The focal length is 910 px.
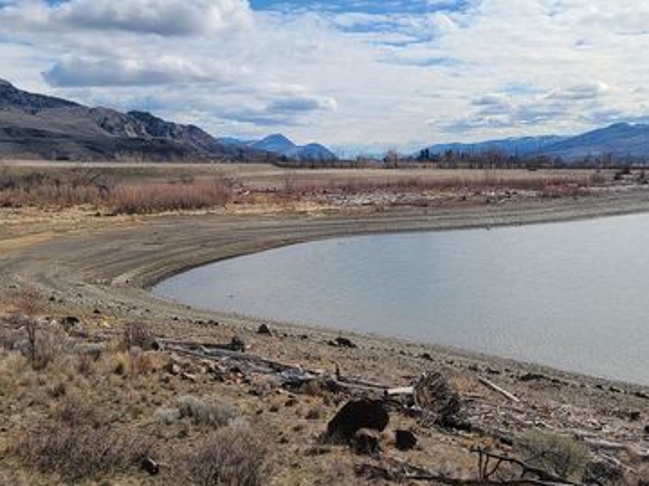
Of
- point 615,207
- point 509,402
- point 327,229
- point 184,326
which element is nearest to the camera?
point 509,402

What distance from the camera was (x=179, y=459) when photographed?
7275mm

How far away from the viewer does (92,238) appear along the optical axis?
3429 centimetres

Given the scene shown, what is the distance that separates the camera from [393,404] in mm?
9831

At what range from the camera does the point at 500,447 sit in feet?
28.2

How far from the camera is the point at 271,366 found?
40.6 feet

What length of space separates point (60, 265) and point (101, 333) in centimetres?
1453

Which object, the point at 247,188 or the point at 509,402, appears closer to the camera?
the point at 509,402

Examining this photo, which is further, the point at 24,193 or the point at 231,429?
the point at 24,193

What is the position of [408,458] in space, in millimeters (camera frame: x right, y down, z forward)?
(725, 1863, 7859)

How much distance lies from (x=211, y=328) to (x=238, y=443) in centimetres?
964

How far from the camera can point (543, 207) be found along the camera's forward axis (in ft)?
179

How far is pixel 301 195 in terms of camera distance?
60.0m

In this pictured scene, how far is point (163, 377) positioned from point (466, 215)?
40639 mm

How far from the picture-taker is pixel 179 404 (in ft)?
29.8

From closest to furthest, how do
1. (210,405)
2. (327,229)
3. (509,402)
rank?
1. (210,405)
2. (509,402)
3. (327,229)

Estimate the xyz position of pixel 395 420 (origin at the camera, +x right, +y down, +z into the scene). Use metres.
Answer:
(0.73, 1.82, 9.31)

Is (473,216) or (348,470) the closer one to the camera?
(348,470)

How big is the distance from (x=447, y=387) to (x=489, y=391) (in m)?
2.01

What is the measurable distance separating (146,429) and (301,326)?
11388 millimetres

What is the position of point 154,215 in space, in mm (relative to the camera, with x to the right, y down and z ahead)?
(-8164, -1345, 44601)

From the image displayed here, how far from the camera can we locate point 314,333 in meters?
18.1

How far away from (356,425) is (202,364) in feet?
12.7
